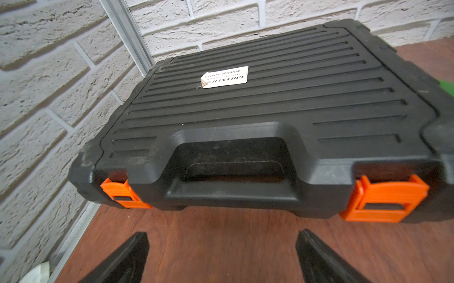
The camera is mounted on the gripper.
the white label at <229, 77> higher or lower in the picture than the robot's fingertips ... higher
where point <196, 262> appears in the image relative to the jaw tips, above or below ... below
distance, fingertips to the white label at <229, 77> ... 174 mm
